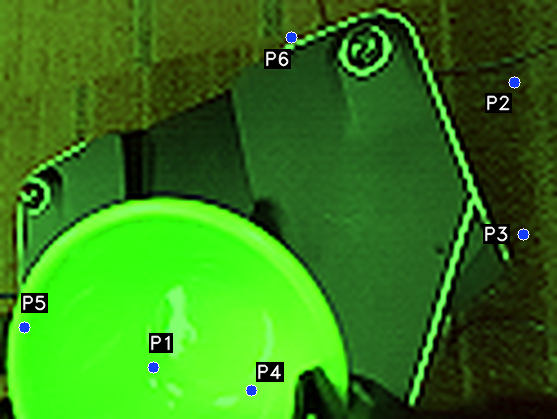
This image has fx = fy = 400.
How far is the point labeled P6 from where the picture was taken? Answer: 78.7 cm
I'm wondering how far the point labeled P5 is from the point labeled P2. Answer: 73.4 cm
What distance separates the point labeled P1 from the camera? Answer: 15.8 cm
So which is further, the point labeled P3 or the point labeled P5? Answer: The point labeled P3
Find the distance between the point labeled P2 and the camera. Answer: 65.1 cm
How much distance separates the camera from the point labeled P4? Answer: 15.5 cm
